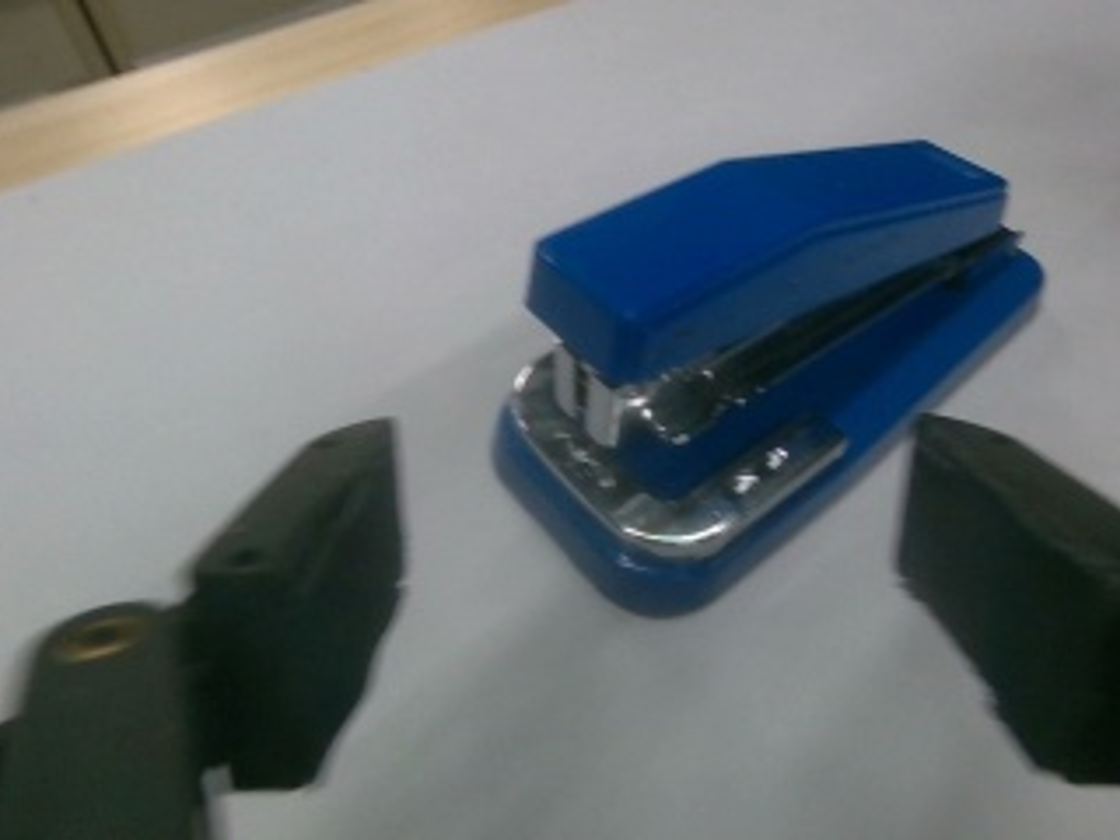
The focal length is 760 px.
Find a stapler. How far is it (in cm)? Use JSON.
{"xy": [775, 302], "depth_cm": 12.0}
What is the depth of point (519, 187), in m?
0.218
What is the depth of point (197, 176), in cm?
22.2
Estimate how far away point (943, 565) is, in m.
0.085
